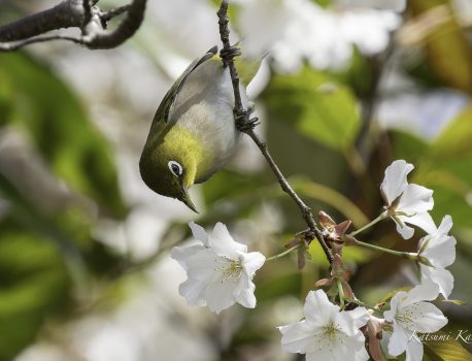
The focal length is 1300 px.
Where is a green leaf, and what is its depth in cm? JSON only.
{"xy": [314, 106], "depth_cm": 66.4}
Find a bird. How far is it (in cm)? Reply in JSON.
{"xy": [195, 127], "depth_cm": 58.1}
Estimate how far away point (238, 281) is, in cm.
43.9
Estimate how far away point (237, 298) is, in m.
0.436
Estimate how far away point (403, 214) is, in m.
0.438
